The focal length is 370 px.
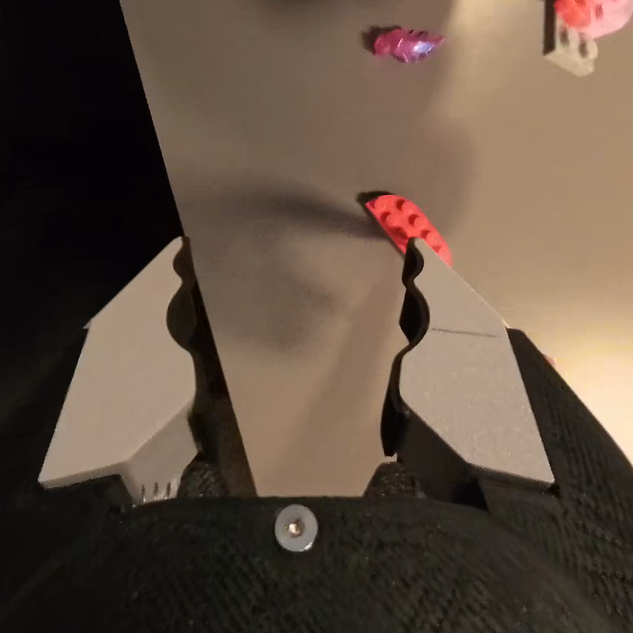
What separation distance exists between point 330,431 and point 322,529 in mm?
116

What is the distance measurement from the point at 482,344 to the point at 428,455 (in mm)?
31

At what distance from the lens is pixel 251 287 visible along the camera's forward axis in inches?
6.14

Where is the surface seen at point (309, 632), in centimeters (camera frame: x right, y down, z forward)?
(-0.1, 3.5, 4.6)

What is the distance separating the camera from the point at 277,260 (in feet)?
0.508

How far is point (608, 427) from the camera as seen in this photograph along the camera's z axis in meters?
0.176

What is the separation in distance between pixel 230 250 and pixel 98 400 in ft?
0.301

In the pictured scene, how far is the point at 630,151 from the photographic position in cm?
15.5

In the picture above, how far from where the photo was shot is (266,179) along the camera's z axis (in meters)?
0.148

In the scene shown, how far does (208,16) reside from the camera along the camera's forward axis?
13.5 cm

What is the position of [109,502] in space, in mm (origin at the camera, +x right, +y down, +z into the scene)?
(-32, 28, 59)

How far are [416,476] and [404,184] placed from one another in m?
0.116

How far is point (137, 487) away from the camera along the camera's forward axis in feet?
0.216

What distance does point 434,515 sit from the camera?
5.6cm

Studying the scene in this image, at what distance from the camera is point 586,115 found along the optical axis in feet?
0.498

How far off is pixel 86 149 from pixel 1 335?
0.442 ft

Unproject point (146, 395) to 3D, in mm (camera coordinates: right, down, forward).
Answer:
(-34, 15, 74)

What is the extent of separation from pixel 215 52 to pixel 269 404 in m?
0.150
